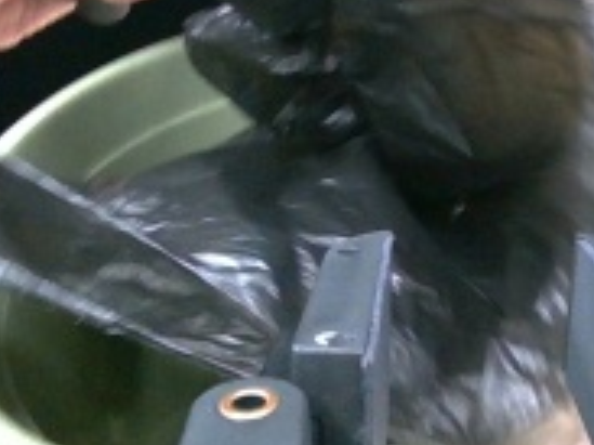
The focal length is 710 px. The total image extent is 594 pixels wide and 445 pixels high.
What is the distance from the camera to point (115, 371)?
27.7cm

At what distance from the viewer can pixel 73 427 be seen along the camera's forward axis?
23.7 centimetres

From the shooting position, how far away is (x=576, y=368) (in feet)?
0.305

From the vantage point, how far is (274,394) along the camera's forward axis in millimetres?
68

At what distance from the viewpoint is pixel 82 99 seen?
0.285 m
